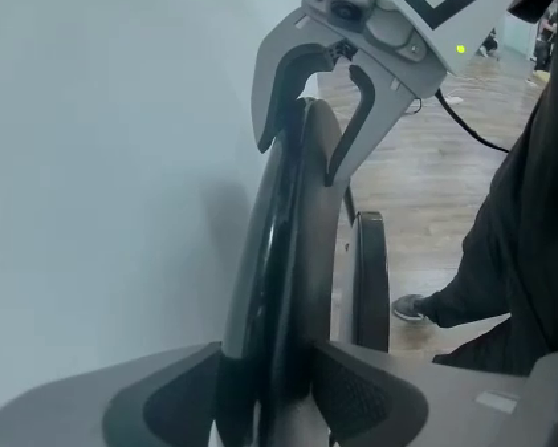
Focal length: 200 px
How far away does the spot at pixel (170, 326) sit from the point where this was shot? About 14.1 cm.
What distance separates the spot at pixel (184, 207) from the spot at pixel (394, 178)? About 143.5 cm.
From this vantage point, how far off is the spot at pixel (184, 207)? About 17.9 cm.
